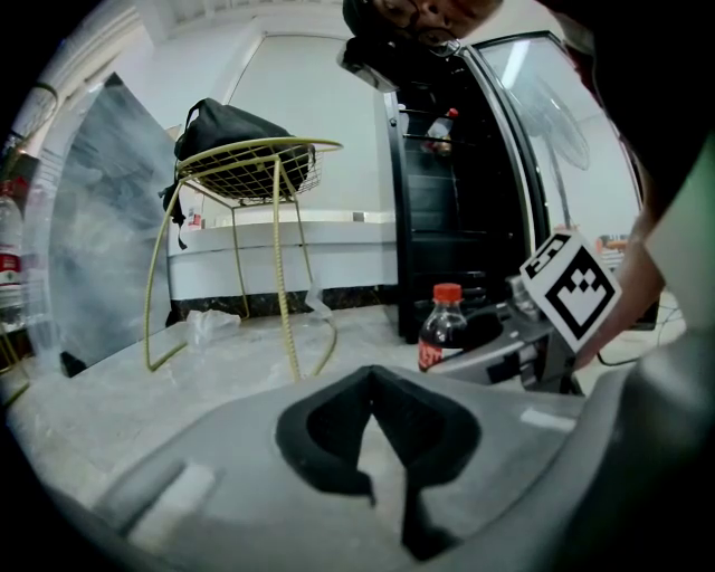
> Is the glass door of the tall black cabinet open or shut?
It is open
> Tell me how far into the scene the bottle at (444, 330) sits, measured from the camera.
6.2 inches
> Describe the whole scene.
A fisheye view shows a pale-floored room with a yellow metal stool that has a black bag on it, and a black cabinet with a glass door. A person leans in from the upper right, and a red-capped bottle of dark drink is near a grey device carrying a black-and-white marker. Dark gripper fingers are in the foreground.
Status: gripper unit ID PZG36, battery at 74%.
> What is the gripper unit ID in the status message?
The gripper unit ID is PZG36.
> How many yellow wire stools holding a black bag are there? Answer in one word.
One
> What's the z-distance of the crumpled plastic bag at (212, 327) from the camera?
13.3 inches
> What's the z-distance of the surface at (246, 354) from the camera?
12.5 inches
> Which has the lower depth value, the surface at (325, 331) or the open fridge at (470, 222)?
the surface at (325, 331)
